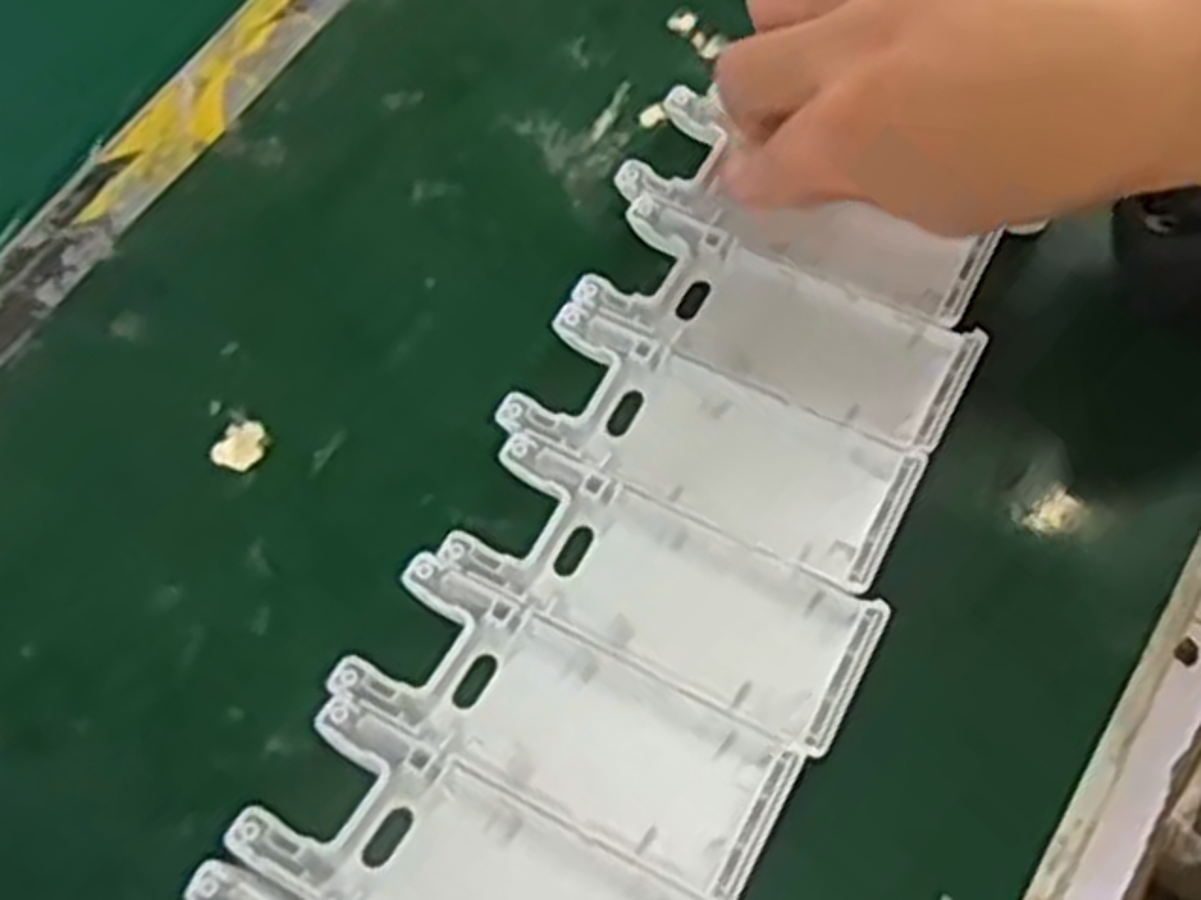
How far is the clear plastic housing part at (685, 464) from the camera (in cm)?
32.8
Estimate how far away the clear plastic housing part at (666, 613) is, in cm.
31.2
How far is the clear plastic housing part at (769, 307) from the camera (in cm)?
34.2
